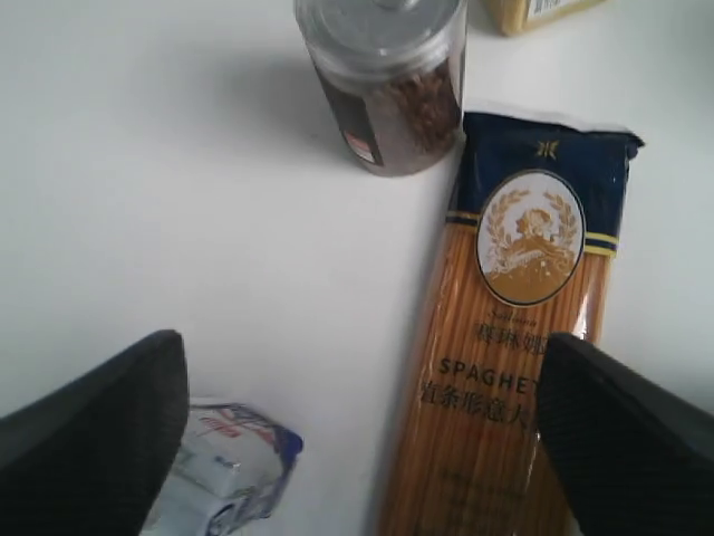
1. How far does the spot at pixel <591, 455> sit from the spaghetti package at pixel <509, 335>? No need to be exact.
7 inches
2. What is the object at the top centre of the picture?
A clear jar with a lid
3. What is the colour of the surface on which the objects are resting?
The surface is white.
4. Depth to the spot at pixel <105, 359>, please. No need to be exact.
13 inches
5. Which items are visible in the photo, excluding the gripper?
Spaghetti package, lidded jar, crumpled shiny packet, partly visible tan item
